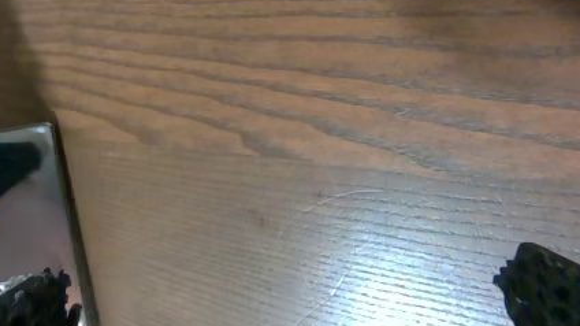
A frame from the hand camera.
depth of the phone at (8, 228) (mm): 321
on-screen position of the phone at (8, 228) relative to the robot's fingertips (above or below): above
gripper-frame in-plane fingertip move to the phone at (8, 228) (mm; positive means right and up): (-191, -123)
